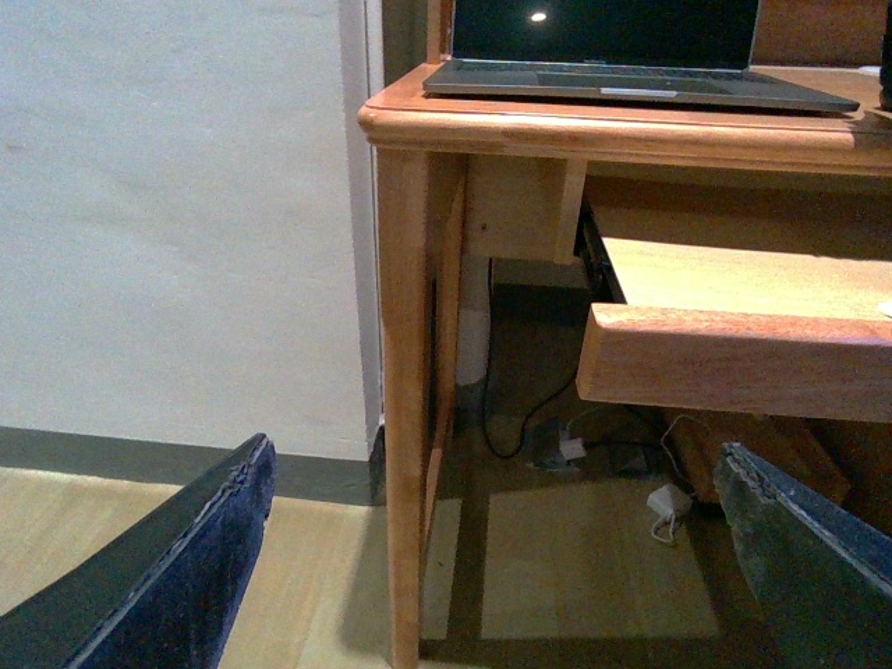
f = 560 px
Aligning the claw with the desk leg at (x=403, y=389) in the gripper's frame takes 4.6 centimetres to the left and 21.6 centimetres down.
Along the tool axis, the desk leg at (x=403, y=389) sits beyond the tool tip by 33.2 centimetres.
